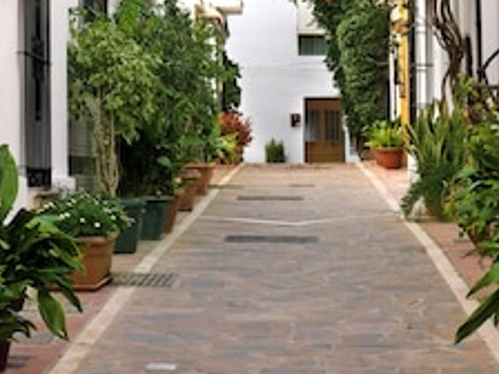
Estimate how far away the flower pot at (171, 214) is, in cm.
1494.5
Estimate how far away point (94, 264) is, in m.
10.391
